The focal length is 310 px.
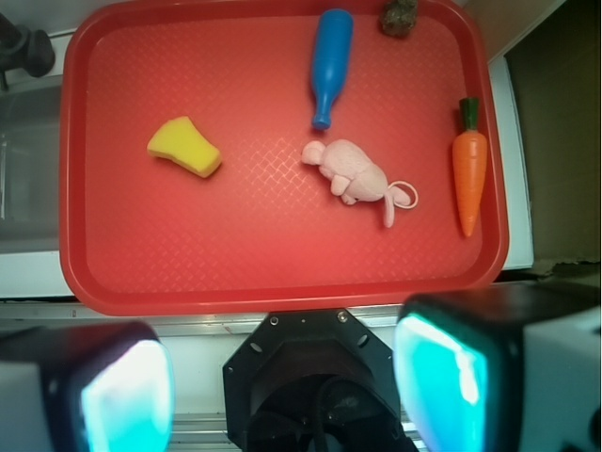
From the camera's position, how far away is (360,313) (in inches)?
11.38

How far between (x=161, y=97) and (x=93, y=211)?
0.424 feet

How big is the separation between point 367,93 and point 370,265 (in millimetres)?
167

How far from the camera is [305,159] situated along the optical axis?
0.944ft

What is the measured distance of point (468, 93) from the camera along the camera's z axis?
0.30 metres

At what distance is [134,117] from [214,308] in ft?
0.66

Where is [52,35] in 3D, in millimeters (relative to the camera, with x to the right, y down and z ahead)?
(-263, -219, 315)

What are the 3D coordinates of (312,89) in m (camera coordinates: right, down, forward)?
(0.026, -0.138, 0.302)

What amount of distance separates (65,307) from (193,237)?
0.501ft

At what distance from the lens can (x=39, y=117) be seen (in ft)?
1.05

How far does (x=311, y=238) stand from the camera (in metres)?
0.29

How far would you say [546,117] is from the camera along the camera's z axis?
275 millimetres

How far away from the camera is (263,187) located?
0.29m

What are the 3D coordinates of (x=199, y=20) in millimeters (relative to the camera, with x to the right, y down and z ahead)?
(-87, -213, 302)

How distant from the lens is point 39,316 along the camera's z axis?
11.77 inches

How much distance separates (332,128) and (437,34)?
0.506 ft

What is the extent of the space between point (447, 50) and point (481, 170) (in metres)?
0.13

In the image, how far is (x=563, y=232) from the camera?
0.27 m
